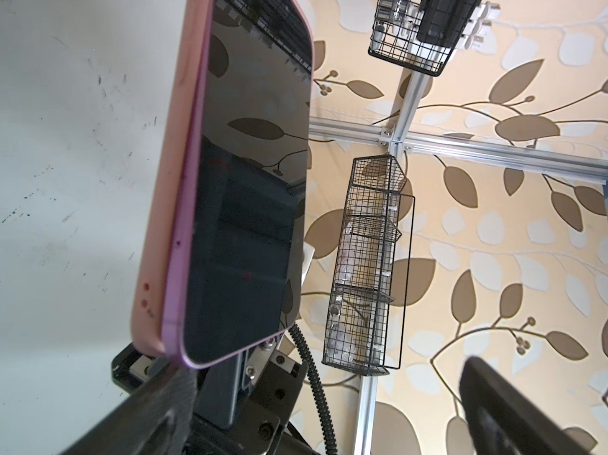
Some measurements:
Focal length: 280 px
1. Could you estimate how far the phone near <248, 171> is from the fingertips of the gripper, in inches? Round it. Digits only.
3
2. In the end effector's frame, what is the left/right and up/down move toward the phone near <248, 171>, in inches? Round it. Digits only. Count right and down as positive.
(-1, -2)
